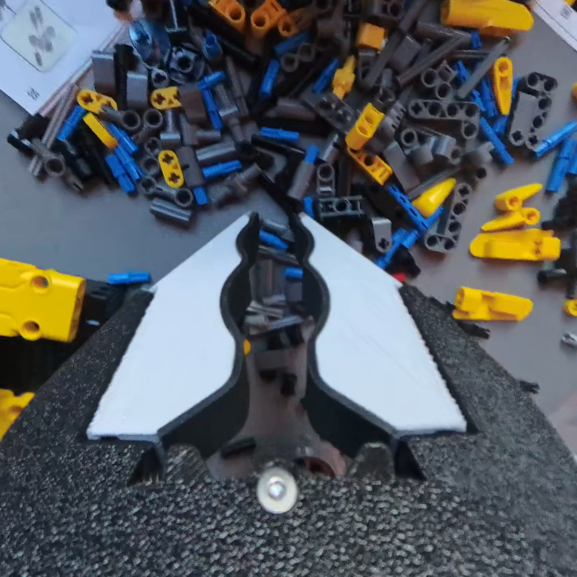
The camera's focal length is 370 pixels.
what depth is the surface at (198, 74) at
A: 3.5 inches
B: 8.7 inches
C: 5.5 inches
C: 5.5 inches
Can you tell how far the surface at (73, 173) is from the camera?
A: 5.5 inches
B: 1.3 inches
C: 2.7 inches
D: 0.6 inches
A: 5.5 inches
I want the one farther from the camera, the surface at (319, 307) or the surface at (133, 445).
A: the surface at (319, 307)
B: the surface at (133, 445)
A: the surface at (319, 307)
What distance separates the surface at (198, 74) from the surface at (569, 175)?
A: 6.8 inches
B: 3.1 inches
A: 6.8 inches
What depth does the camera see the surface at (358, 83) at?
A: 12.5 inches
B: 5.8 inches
B: 5.8 inches
